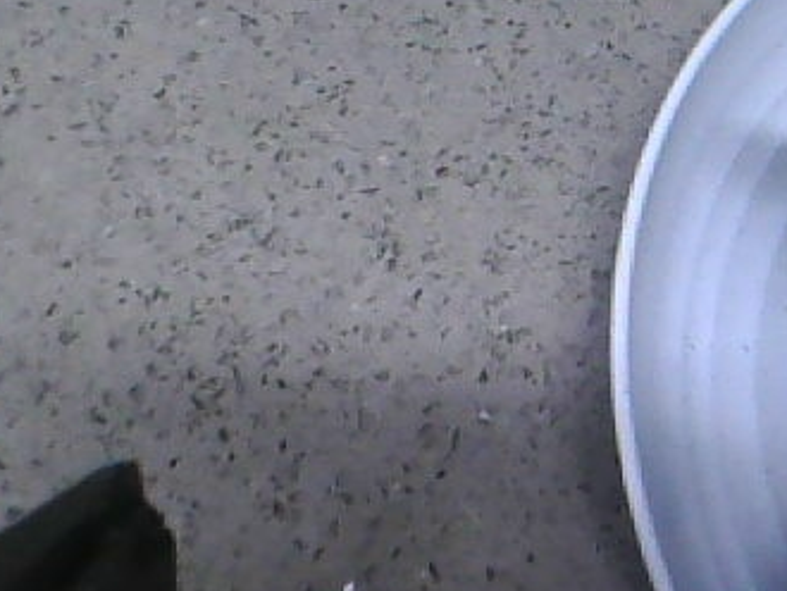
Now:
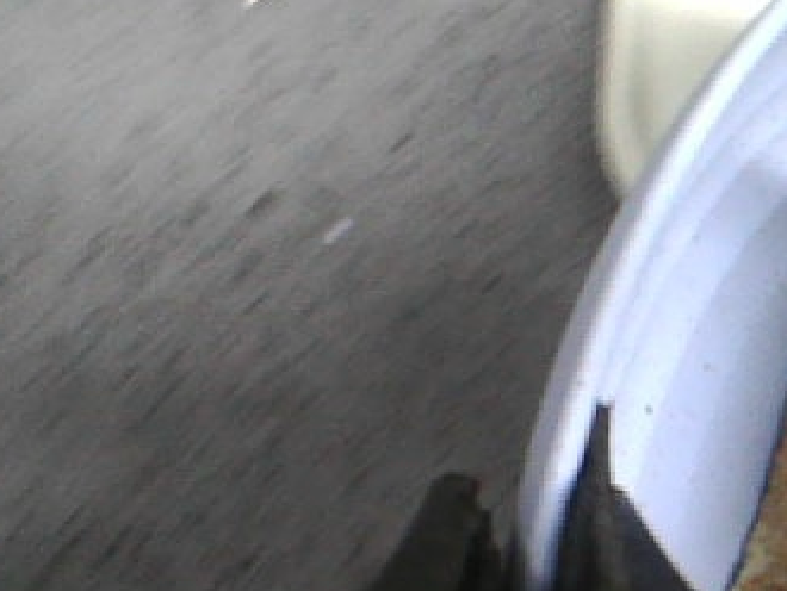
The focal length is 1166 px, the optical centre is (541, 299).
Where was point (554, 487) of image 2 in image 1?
moved
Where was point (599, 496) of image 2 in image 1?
on the gripper
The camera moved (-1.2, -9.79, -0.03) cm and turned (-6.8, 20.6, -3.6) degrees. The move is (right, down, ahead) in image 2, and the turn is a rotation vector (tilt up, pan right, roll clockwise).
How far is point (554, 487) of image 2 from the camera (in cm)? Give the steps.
In image 1: it moved, so can't triangulate
Estimated depth ≈ 11.5 cm
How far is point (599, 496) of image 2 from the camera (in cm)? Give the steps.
In image 1: it moves with the camera, so can't triangulate
Estimated depth ≈ 11.0 cm
